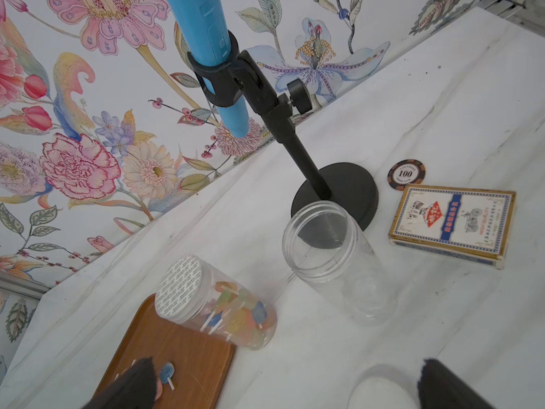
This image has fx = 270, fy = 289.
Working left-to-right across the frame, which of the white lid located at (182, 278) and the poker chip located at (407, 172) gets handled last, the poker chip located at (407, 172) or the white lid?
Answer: The poker chip.
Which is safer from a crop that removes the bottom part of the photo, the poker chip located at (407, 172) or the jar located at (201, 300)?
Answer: The poker chip.
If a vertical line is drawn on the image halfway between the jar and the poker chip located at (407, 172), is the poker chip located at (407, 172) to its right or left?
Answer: Right.
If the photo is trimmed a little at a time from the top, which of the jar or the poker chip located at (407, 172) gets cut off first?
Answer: The poker chip.
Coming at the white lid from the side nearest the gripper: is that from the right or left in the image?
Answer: Right.
